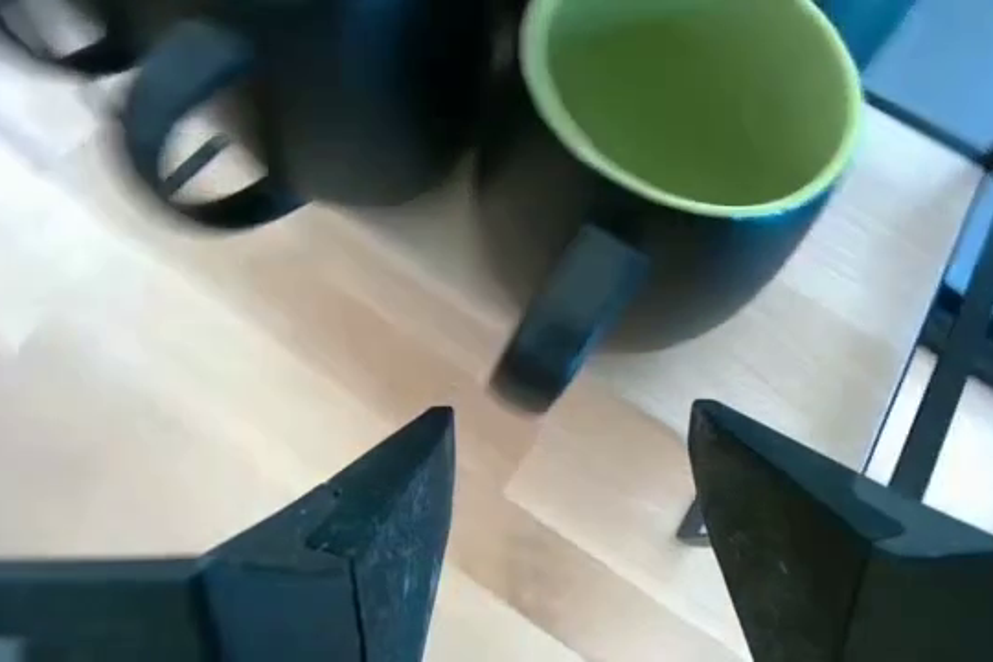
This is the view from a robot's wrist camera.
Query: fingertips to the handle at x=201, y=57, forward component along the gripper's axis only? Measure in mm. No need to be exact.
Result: 63 mm.
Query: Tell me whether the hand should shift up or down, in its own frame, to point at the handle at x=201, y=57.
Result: Up.
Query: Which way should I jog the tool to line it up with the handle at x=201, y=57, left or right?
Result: Left.
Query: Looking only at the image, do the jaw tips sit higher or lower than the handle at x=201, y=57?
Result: Lower.
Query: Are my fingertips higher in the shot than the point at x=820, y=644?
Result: Yes.
